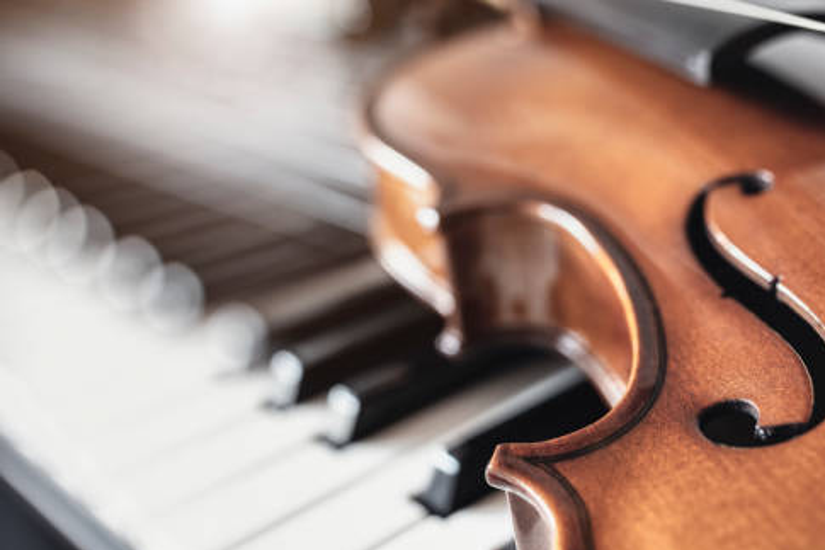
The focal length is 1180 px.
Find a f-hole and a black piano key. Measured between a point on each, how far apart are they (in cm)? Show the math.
F-hole: pixel (774, 315), depth ~ 27.6 cm
Black piano key: pixel (300, 312), depth ~ 38.1 cm
Difference across the image ~ 13.0 cm
Depth difference = 38.1 - 27.6 = 10.5 cm
Straight-line distance = sqrt(difference across the image**2 + depth difference**2) = sqrt(13.0**2 + 10.5**2) = 16.7 cm
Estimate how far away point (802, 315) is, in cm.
26.9
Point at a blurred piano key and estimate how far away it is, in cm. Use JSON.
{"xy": [516, 428], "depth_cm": 32.4}
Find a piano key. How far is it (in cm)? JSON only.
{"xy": [315, 479], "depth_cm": 32.9}
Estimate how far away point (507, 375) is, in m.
0.36
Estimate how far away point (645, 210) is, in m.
0.32
